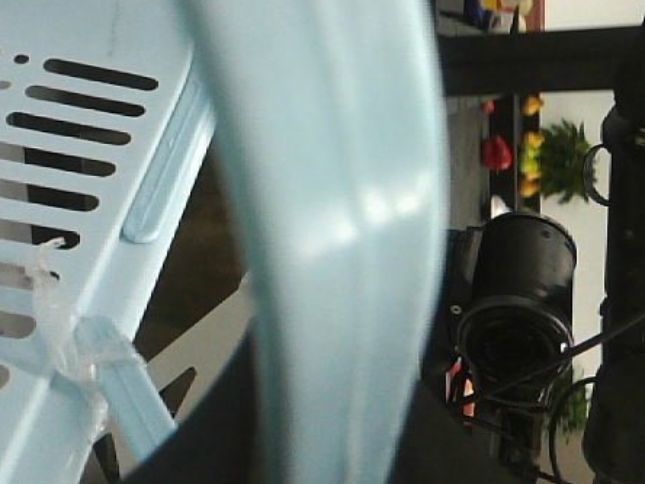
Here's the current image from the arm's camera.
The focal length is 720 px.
Q1. depth of the spot at 413,53
Use millimetres. Answer in JSON.
A1. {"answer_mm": 61}

Q2. If you stretched a string from the spot at 61,147 straight to the spot at 413,53, how long would it be in millimetres? Answer in JSON.
A2. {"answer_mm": 248}

Q3. Work out whether the spot at 529,425 or the spot at 95,144 is the more distant one. Answer in JSON.
A3. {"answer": "spot at 529,425"}

Q4. At what distance from the camera does the spot at 222,473 appear in millimetres? Answer in JSON.
A4. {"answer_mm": 71}

